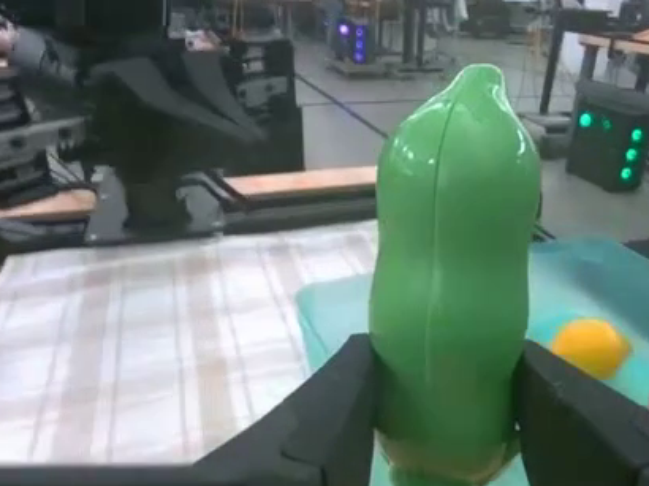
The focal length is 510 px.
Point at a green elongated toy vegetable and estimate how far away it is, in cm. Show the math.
Location: (458, 179)
Edge pixels: (373, 279), (526, 287)
Size in the image = sqrt((526 - 373)^2 + (287 - 279)^2) = 153 px
True size ≈ 2.9 cm
Distance = focal length * true size / size in the image = 510 * 2.9 / 153 = 9.7 cm
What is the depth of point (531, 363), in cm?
9.3
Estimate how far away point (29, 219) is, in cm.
50.8
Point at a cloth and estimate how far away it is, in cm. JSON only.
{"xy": [132, 353], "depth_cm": 36.2}
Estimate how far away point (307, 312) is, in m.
0.303
